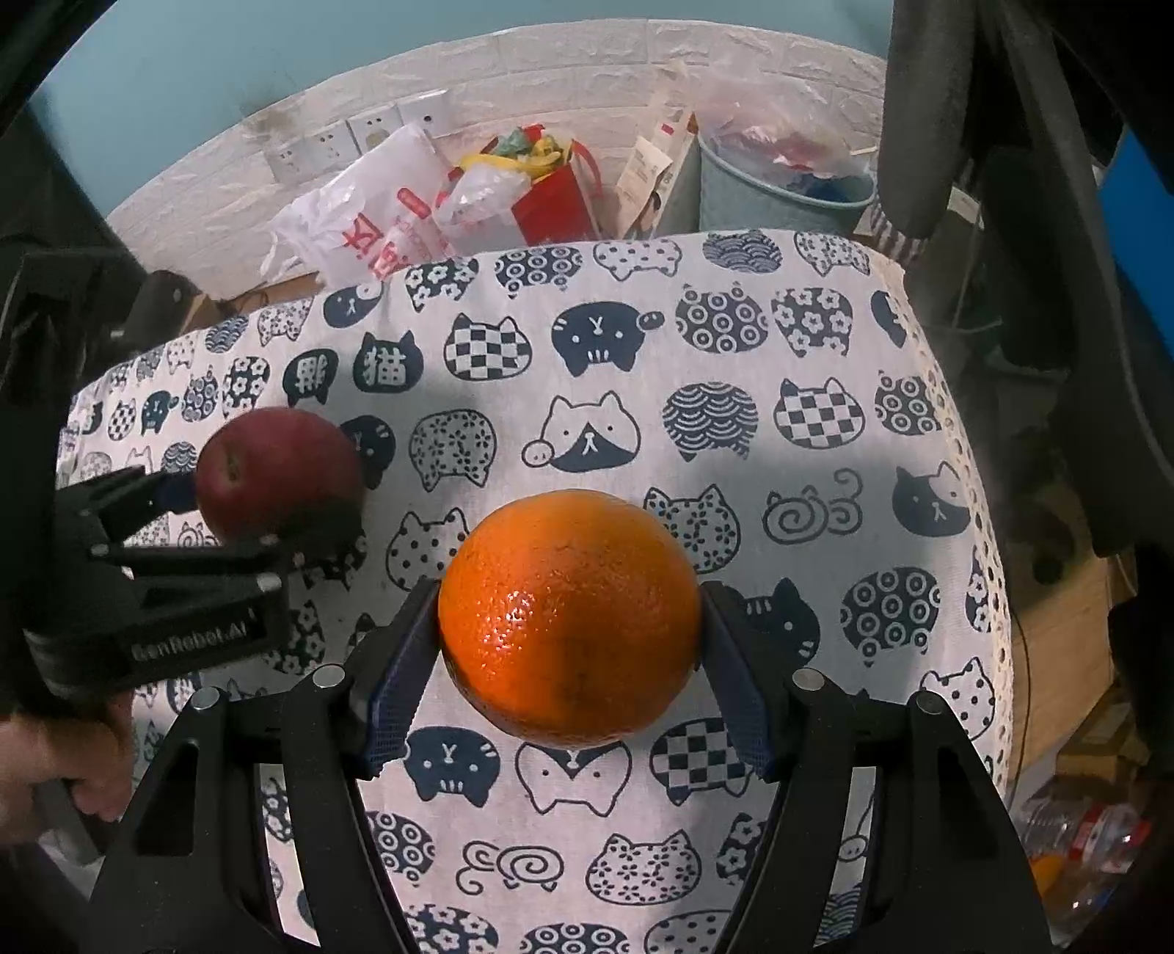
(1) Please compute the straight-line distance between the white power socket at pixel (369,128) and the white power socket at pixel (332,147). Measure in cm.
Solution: The white power socket at pixel (369,128) and the white power socket at pixel (332,147) are 7.4 centimetres apart.
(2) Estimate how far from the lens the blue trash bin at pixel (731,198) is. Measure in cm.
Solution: The scene depth at the blue trash bin at pixel (731,198) is 43.5 centimetres.
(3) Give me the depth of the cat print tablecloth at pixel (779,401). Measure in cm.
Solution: The image puts the cat print tablecloth at pixel (779,401) at a depth of 17.6 centimetres.
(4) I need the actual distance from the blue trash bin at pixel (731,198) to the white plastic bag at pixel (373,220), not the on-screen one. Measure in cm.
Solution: The actual distance between the blue trash bin at pixel (731,198) and the white plastic bag at pixel (373,220) is close to 47.0 centimetres.
